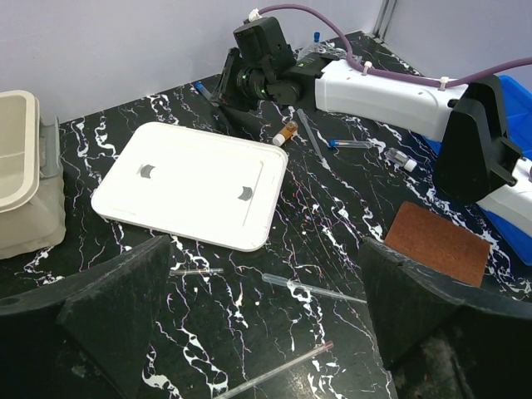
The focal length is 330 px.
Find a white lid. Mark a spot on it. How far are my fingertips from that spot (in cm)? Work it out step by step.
Where the fingertips would meet: pixel (263, 244), depth ≈ 14.9 cm
White lid: pixel (191, 183), depth ≈ 56.4 cm
Forward = object depth - fingertip depth = 56.4 - 14.9 = 41.5 cm
Right of the fingertips ≈ -13.0 cm
Down from the fingertips ≈ -5.3 cm
Total distance = sqrt(forward^2 + right^2 + down^2) = sqrt(41.5^2 + (-13.0)^2 + (-5.3)^2) = 43.8 cm
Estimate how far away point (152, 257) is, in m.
0.125
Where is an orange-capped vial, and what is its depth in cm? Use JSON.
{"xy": [288, 130], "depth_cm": 64.2}
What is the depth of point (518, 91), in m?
0.627
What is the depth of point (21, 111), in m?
0.486
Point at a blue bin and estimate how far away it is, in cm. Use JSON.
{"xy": [518, 97], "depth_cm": 63.2}
